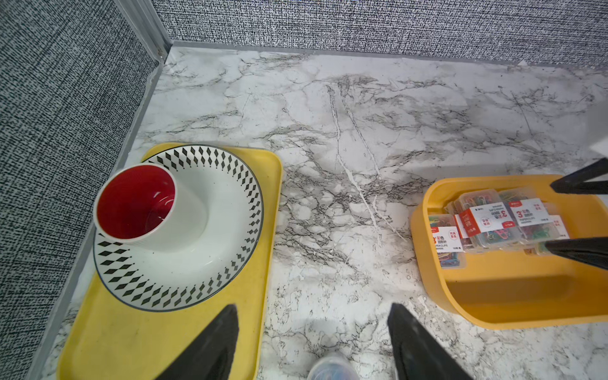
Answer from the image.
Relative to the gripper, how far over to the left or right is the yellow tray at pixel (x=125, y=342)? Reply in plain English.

Centering the tool tip on the yellow tray at pixel (x=125, y=342) calls for a sideways translation of 21.6 centimeters left.

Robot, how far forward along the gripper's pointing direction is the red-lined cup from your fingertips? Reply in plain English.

Measured along the approach axis, the fingertips are short of the red-lined cup by 16.8 centimeters.

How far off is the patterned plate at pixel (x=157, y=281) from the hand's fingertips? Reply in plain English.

Straight-line range from the fingertips to the patterned plate: 25.2 centimeters.

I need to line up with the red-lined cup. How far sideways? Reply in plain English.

In the left-right direction, the red-lined cup is displaced from the claw by 20.5 centimeters left.

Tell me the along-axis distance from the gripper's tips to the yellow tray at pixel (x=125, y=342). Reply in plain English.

Moving straight along its axis, the tool tip reaches the level of the yellow tray at pixel (x=125, y=342) after 8.5 centimeters.

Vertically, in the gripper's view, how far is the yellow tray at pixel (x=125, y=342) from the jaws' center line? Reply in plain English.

In the end effector frame, the vertical misalignment between the approach axis and the yellow tray at pixel (x=125, y=342) is 16.8 centimeters down.

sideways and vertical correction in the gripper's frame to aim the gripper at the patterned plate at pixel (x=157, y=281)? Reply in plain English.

In the tool frame, pointing the fingers straight at the patterned plate at pixel (x=157, y=281) calls for a shift of 18.6 centimeters left and 11.7 centimeters down.

